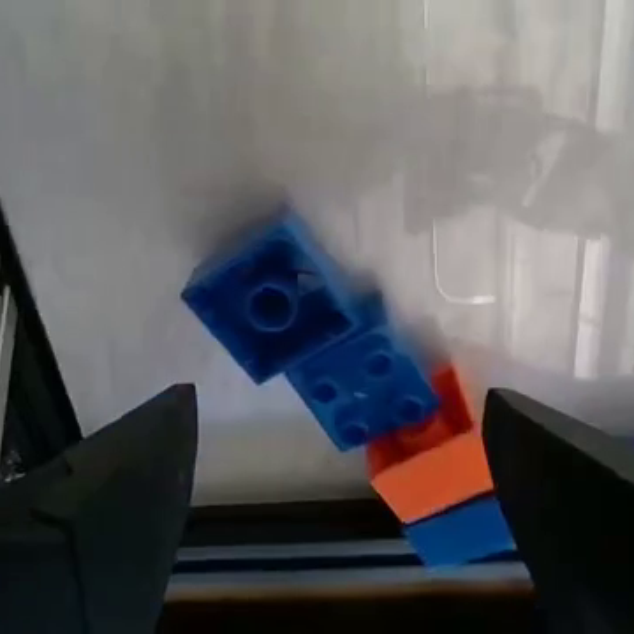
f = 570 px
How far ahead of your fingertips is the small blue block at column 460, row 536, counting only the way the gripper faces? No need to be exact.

Close to 0.03 m.

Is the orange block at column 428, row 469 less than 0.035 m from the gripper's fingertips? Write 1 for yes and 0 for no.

0

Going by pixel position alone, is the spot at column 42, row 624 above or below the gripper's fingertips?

In the photo, the spot at column 42, row 624 is below the gripper's fingertips.

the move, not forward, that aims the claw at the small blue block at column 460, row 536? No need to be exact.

About 0.04 m right and 0.05 m down.

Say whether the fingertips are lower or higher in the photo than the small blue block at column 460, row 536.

In the photo, the fingertips appear higher than the small blue block at column 460, row 536.

